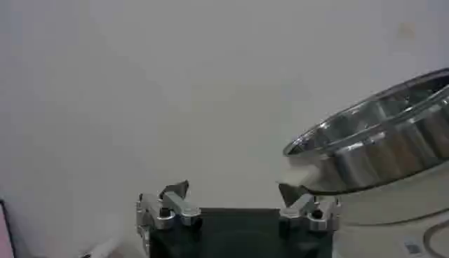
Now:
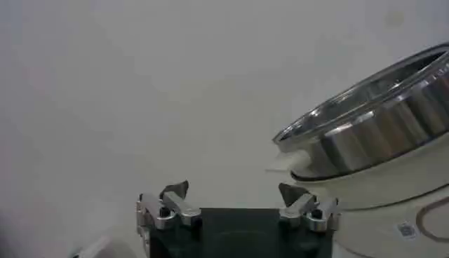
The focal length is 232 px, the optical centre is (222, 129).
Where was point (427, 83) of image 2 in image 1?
[438, 107]
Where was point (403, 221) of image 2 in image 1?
[409, 239]
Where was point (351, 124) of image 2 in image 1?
[362, 143]
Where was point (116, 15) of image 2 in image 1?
[133, 23]
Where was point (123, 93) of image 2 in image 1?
[137, 99]
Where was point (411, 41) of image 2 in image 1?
[421, 55]
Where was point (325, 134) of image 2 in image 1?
[336, 151]
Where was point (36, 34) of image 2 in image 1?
[56, 40]
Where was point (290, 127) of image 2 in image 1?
[299, 139]
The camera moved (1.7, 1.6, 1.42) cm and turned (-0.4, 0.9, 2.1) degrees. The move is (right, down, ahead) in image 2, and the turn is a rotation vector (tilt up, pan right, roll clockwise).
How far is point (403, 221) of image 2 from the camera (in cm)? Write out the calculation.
Match in image 1: (409, 239)
Lens distortion: small
Without the rotation = (409, 239) rotated by (0.4, -0.9, -2.1) degrees = (406, 229)
Disparity in y = 229 - 221 = 8 px, too small to triangulate
Depth ≈ 28.4 cm
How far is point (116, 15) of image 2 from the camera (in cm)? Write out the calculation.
Match in image 1: (133, 23)
Lens distortion: small
Without the rotation = (133, 23) rotated by (0.4, -0.9, -2.1) degrees = (125, 24)
Disparity in x = 125 - 116 = 9 px, too small to triangulate
Depth ≈ 59.6 cm
